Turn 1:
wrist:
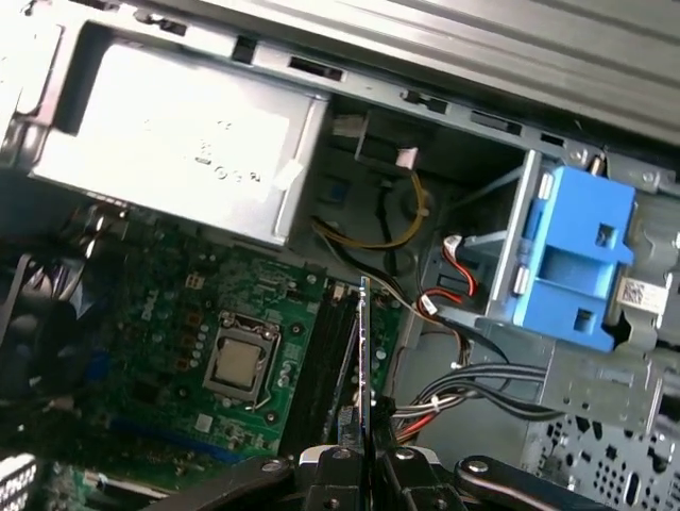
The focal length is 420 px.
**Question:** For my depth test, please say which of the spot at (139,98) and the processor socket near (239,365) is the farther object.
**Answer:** The processor socket near (239,365)

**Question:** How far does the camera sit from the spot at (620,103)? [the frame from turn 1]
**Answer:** Approx. 20.3 cm

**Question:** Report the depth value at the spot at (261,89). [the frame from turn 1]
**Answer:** Approx. 21.1 cm

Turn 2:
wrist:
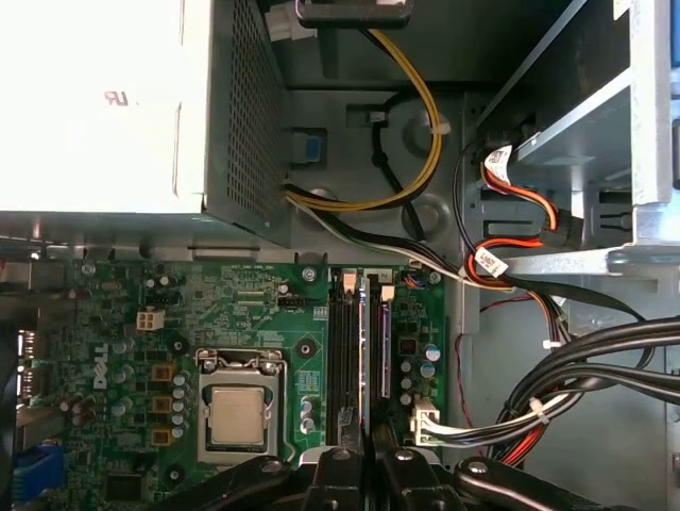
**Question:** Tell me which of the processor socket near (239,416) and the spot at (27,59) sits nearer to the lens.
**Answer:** The spot at (27,59)

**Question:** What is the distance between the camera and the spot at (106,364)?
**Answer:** Approx. 24.7 cm

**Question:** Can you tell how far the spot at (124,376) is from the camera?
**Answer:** Approx. 24.2 cm

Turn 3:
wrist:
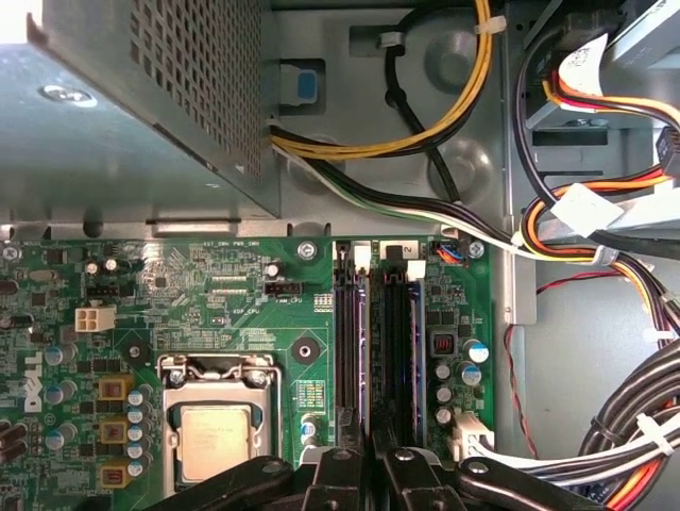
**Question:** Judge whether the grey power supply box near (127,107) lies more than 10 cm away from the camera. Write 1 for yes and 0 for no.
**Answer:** 0

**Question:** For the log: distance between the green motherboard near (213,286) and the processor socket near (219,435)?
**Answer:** Approx. 6.3 cm

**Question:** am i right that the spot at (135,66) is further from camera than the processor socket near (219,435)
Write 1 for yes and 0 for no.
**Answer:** 0

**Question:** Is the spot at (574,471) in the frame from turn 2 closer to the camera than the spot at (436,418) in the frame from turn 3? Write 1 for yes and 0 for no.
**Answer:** 0

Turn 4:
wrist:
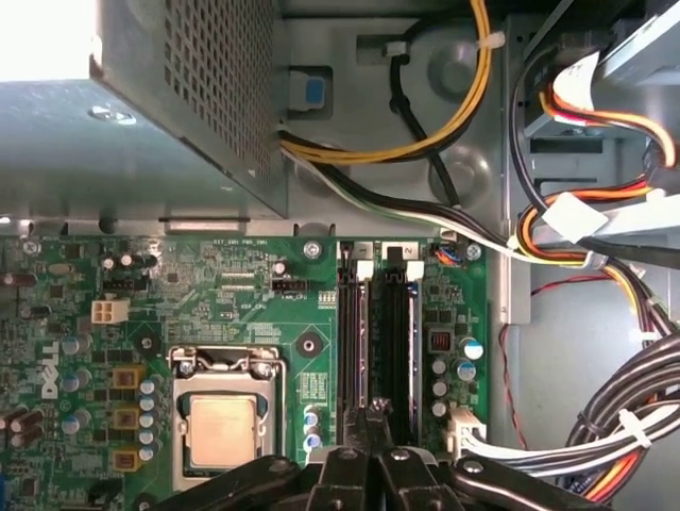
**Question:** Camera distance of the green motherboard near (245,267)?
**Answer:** Approx. 19.3 cm

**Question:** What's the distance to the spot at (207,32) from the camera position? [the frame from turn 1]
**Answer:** Approx. 20.2 cm

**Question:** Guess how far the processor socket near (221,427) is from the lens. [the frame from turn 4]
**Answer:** Approx. 18.6 cm

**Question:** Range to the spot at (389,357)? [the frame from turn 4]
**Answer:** Approx. 18.0 cm

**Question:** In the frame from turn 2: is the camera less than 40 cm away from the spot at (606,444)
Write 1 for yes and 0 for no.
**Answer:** 1

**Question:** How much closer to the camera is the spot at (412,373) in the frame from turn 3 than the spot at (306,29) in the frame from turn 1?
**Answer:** 3.7 cm

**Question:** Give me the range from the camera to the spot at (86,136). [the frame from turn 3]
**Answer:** Approx. 7.4 cm

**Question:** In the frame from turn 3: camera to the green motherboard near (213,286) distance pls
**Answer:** Approx. 18.4 cm

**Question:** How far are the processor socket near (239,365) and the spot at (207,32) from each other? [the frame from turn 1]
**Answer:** Approx. 23.9 cm

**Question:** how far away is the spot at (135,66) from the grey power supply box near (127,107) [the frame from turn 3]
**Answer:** Approx. 0.7 cm

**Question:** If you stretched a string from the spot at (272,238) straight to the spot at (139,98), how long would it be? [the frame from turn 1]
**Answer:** Approx. 9.7 cm

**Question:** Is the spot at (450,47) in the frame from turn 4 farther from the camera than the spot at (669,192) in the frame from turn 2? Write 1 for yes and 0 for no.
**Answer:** 1

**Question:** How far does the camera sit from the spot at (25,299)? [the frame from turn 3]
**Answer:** Approx. 18.6 cm

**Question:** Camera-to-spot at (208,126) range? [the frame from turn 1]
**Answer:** Approx. 21.0 cm

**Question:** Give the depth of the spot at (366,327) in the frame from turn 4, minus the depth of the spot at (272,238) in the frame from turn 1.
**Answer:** -2.9 cm

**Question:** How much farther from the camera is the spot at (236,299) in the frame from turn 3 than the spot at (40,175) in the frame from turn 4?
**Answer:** 7.4 cm

